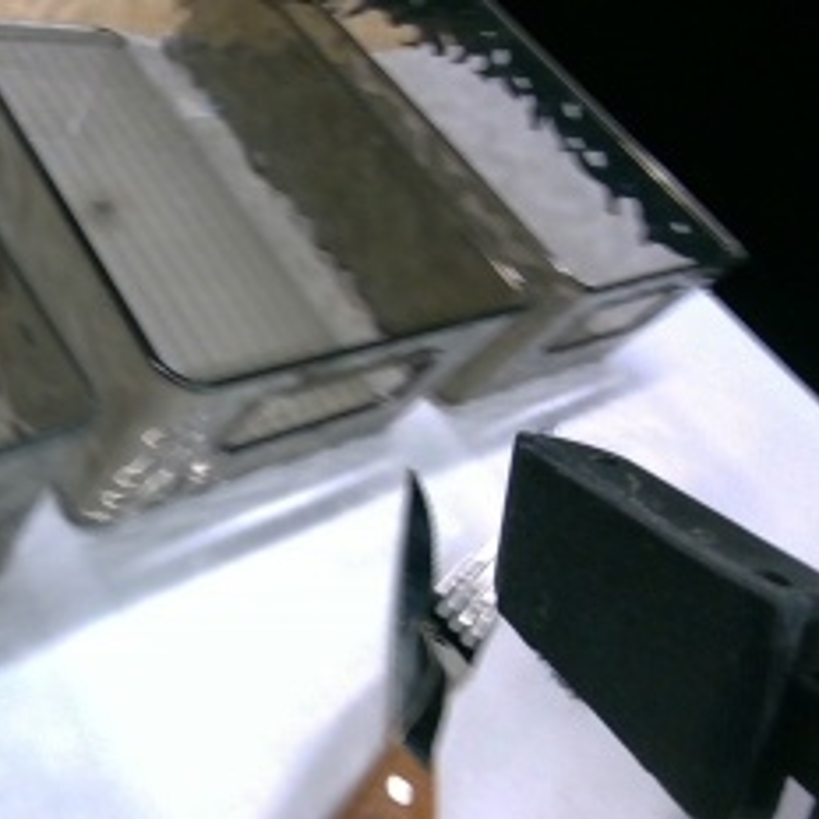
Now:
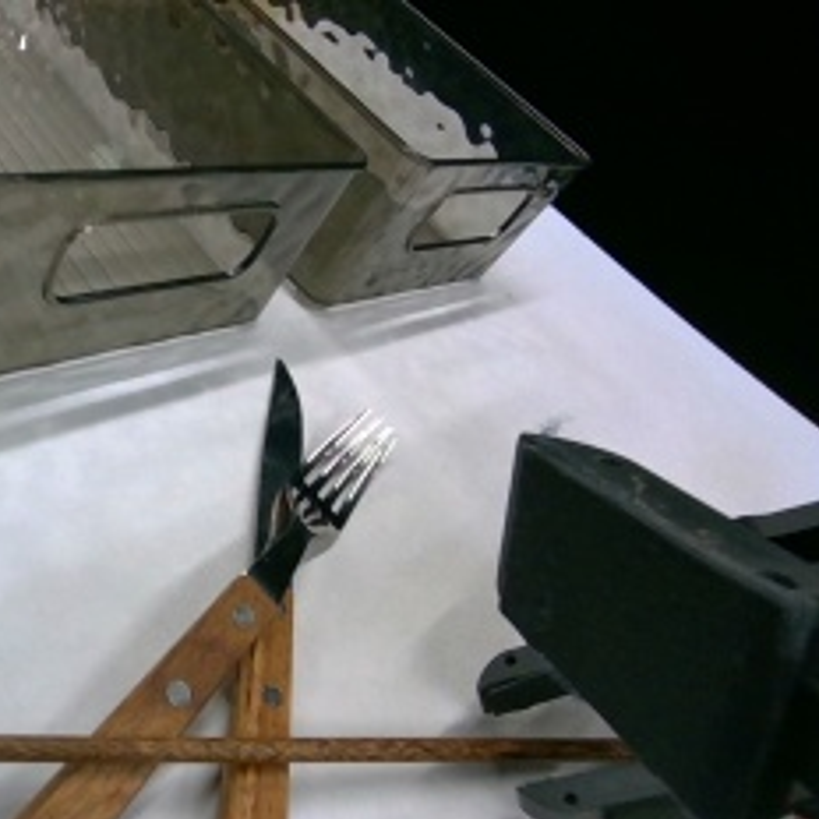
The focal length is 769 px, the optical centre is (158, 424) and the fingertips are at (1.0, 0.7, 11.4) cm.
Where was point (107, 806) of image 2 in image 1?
out of view
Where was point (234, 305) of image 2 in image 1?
[376, 421]
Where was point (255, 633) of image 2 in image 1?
[410, 809]
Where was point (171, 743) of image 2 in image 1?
out of view
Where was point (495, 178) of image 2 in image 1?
[647, 289]
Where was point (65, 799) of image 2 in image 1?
out of view
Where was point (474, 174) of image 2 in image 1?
[627, 291]
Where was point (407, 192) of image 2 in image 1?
[558, 311]
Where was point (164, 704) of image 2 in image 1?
out of view
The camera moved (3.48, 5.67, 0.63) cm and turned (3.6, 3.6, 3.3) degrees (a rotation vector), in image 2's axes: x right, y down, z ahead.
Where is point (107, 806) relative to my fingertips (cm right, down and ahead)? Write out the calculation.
Match in image 1: out of view, so can't triangulate
Depth by eye ≈ 15.8 cm
Right of the camera = (x - centre x) * depth / focal length = (107 - 158) * 15.8 / 769 = -1.0 cm
Down from the camera = (y - centre y) * depth / focal length = (806 - 424) * 15.8 / 769 = 7.8 cm
Offset = (right, down, depth) - fingertips = (-1.0, 7.8, 15.8) - (1.0, 0.7, 11.4) = (-2.0, 7.1, 4.4) cm
Would closing now pinch that exact spot? no
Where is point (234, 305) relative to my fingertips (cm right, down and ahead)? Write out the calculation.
Match in image 1: (376, 421)
Lens distortion: small
Without the rotation = (376, 421) rotated by (-3.6, -3.6, -3.3) degrees = (326, 458)
Disparity in y = 458 - 305 = 153 px
Pixels from centre = 458 - 424 = 34 px
Depth = (focal length * move down - pixels from centre * move ahead) / disparity = (769 * 5.67 - 34 * 0.63) / 153 = (4360.23 - 21.42) / 153 = 4338.81 / 153 = 28.4 cm
Right of the camera = (x - centre x) * depth / focal length = (234 - 158) * 28.4 / 769 = 2.8 cm
Down from the camera = (y - centre y) * depth / focal length = (305 - 424) * 28.4 / 769 = -4.4 cm
Offset = (right, down, depth) - fingertips = (2.8, -4.4, 28.4) - (1.0, 0.7, 11.4) = (1.8, -5.1, 17.0) cm
Would closing now pinch that exact spot? no
